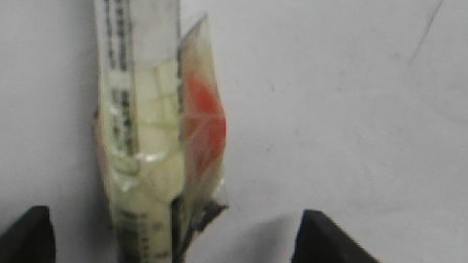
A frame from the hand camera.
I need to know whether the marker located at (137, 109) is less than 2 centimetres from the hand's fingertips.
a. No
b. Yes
a

